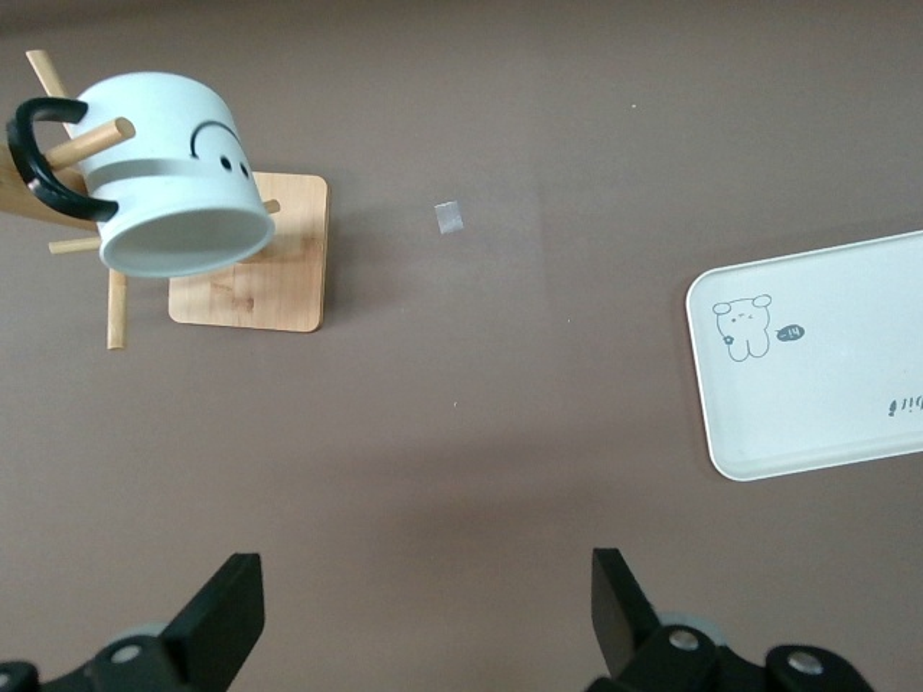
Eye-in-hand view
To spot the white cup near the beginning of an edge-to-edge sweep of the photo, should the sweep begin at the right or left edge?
left
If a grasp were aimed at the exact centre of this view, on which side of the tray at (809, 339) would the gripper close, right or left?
left
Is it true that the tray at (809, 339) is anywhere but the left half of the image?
yes
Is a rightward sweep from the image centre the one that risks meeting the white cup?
no
